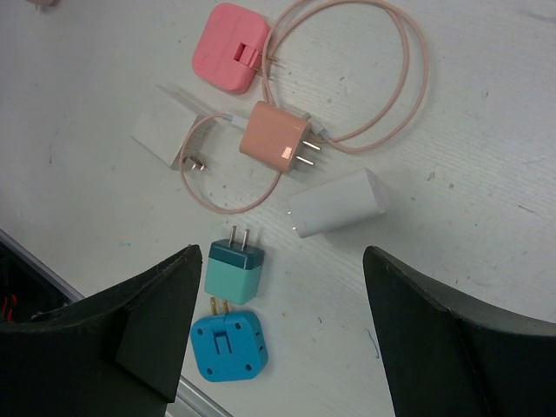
Cropping slivers off the image's lower edge, which object is lost sooner, the blue socket block located at [228, 343] or the white adapter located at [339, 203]?
the blue socket block

Which direction, left or right from the camera's perspective, does the blue socket block located at [228, 343] travel if someone pushes it directly toward the white adapter?
right

Judging by the camera image, is 'the gripper is not to the right of the pink charger' true or false?
false

Starting your eye at the white adapter in the image and moving it to the teal plug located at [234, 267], does your gaze move left or right?
left

If this image were spun half a turn, would the gripper appear right of the blue socket block located at [228, 343]?
no

